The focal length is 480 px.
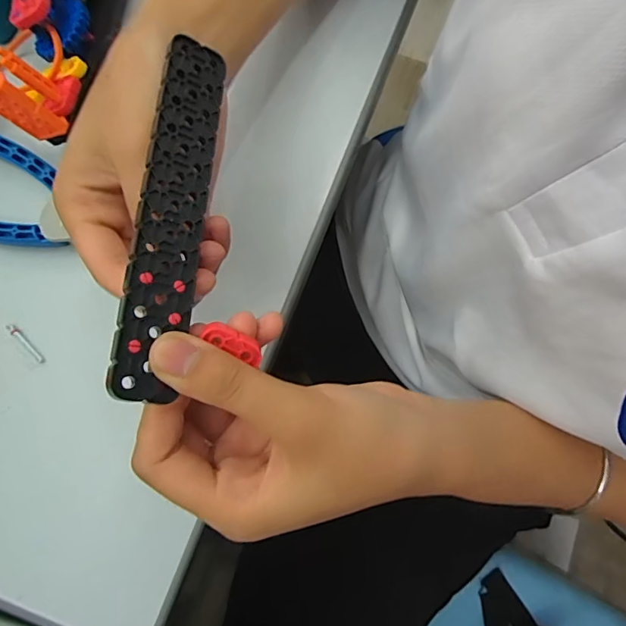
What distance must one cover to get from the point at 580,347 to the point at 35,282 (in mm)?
298

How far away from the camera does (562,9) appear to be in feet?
0.555

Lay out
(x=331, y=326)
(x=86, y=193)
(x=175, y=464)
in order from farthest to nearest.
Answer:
(x=331, y=326) > (x=86, y=193) > (x=175, y=464)

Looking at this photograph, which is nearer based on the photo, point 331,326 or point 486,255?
point 486,255

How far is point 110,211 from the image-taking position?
217 mm

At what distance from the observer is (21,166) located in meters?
0.295

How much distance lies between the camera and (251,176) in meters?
0.311

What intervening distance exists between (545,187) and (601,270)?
0.040 metres

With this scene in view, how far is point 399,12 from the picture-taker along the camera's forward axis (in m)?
0.326

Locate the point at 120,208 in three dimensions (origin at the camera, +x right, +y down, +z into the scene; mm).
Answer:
(-88, -48, 221)

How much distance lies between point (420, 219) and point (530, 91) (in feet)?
0.414

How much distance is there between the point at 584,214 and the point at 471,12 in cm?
11.2

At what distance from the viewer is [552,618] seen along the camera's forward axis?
52.9 cm

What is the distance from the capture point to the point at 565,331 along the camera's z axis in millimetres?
220

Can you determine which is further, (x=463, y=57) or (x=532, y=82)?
(x=463, y=57)

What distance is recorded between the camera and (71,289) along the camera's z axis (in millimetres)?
293

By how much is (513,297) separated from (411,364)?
0.431 ft

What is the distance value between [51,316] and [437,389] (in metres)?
0.261

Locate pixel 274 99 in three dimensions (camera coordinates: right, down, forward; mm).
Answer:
(-25, -138, 314)

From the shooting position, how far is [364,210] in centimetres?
41.1

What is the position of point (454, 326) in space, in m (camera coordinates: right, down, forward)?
(0.089, 0.008, 0.304)

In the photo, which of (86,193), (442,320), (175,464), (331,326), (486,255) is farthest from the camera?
(331,326)

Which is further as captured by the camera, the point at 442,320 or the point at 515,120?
the point at 442,320
